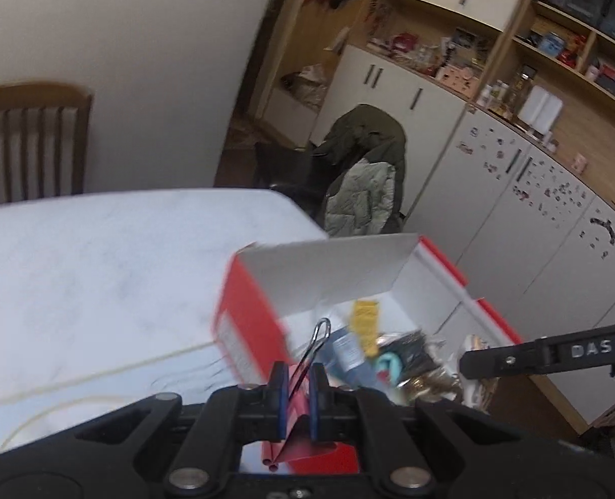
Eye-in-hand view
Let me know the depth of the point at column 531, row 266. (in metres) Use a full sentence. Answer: The z-distance from the camera to the point at column 531, row 266 is 1.65 m.
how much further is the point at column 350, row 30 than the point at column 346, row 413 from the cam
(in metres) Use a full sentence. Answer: Measured from the camera, the point at column 350, row 30 sits behind the point at column 346, row 413 by 2.16 m.
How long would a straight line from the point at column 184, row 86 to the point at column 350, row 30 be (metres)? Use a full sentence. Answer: Measured in 3D, the distance from the point at column 184, row 86 to the point at column 350, row 30 is 1.65 m.
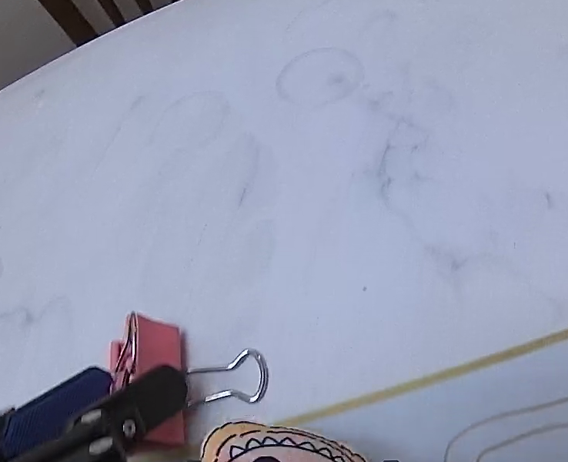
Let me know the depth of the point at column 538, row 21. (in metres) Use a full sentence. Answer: The z-distance from the camera to the point at column 538, row 21 is 0.28 m.
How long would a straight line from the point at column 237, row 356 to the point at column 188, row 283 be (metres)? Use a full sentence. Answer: Measured in 3D, the distance from the point at column 237, row 356 to the point at column 188, row 283 is 0.04 m.
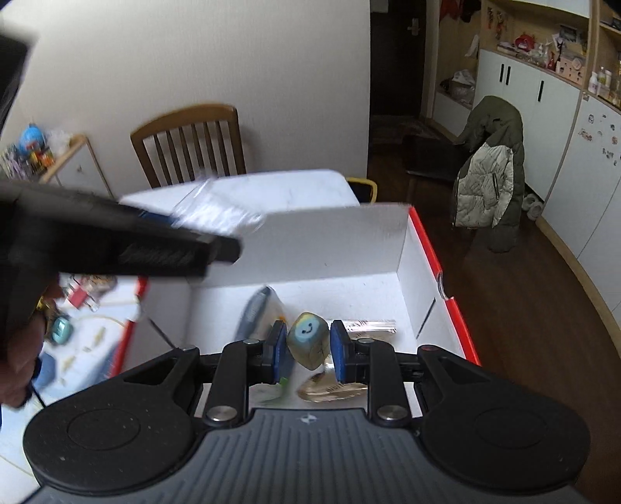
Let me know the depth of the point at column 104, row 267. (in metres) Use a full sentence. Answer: The z-distance from the camera to the point at column 104, row 267 is 0.07 m.
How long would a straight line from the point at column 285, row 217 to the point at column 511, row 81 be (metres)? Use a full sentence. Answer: Measured in 3D, the distance from the point at column 285, row 217 to the point at column 511, row 81 is 2.07 m.
